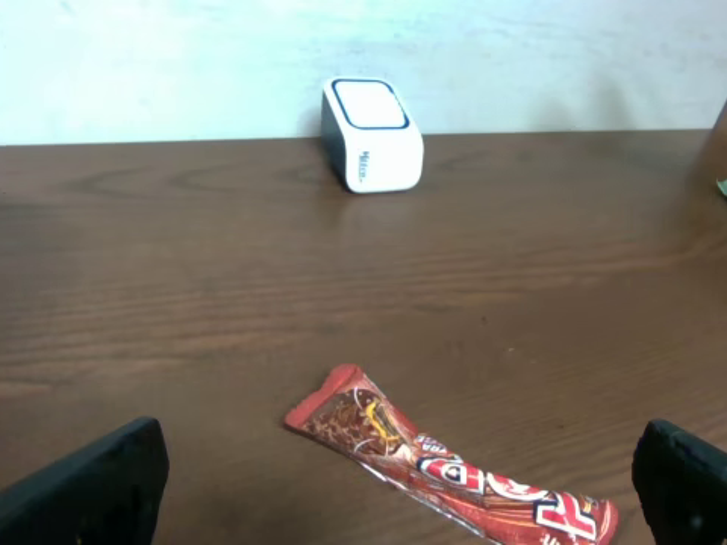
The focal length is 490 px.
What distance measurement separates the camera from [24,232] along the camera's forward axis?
0.411m

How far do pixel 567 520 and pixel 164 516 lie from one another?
7.70 inches

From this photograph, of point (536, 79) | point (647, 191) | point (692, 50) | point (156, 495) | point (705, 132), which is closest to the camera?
point (156, 495)

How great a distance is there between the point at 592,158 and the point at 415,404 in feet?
1.871

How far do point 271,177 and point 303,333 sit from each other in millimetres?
242

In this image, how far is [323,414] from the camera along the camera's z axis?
0.280 m

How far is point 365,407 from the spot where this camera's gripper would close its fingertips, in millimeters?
179

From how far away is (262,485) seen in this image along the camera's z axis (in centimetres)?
25.9

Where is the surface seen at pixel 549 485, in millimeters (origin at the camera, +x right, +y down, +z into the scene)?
(106, 121, 272)

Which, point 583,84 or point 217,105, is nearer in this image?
point 217,105

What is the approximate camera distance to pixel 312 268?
1.357 ft

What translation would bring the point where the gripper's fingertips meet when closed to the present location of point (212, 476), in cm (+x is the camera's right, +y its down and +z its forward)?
(-8.4, 7.2, 16.5)

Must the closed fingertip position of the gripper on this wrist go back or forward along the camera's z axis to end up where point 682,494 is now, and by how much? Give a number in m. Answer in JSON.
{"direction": "back", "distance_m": 0.019}

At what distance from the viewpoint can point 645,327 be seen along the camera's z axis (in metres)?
0.396

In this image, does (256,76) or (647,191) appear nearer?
(256,76)

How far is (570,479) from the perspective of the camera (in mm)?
277

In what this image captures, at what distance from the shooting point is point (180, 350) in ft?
1.077

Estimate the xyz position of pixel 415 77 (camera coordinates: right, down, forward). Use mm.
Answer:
(70, -256, 642)

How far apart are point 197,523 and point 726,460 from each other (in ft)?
0.773

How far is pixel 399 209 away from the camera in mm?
513

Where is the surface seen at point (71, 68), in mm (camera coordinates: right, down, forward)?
(-290, -204, 509)

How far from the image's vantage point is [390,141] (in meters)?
0.502

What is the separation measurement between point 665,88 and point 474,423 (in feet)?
2.605

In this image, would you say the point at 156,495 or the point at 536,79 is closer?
the point at 156,495

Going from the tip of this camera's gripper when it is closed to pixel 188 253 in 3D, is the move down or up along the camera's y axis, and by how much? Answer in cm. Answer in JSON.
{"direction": "up", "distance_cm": 4.9}

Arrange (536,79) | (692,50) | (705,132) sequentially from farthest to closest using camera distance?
(705,132)
(692,50)
(536,79)

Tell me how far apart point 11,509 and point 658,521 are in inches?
3.97
